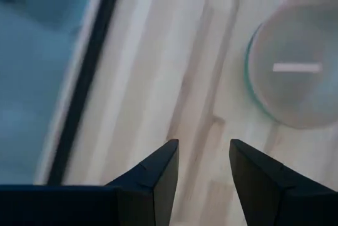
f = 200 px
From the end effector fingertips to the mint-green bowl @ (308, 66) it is 30.9cm.
